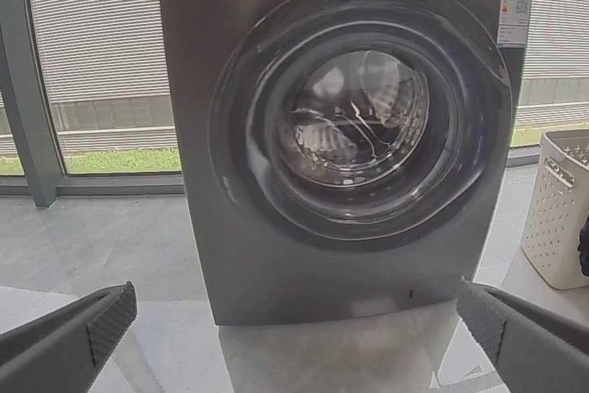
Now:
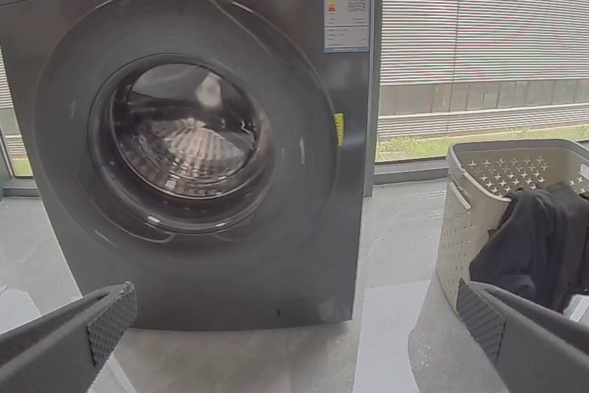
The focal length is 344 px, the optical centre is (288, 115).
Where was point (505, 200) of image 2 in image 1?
out of view
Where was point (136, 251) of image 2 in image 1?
[289, 244]
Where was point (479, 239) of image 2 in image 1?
[582, 212]
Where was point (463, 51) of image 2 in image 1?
hidden
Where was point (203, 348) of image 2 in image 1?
[336, 338]
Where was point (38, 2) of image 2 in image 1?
out of view
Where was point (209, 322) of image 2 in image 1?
[342, 310]
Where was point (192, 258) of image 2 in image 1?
[346, 245]
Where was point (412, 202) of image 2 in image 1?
hidden
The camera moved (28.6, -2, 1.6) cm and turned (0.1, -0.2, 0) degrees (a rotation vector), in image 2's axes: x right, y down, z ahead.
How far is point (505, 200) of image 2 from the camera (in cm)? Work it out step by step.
Match in image 1: out of view, so can't triangulate
Estimated depth ≈ 53.2 cm
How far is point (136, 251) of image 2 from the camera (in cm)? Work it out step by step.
Match in image 1: (289, 244)
Lens distortion: too large to triangulate
Estimated depth ≈ 58.4 cm
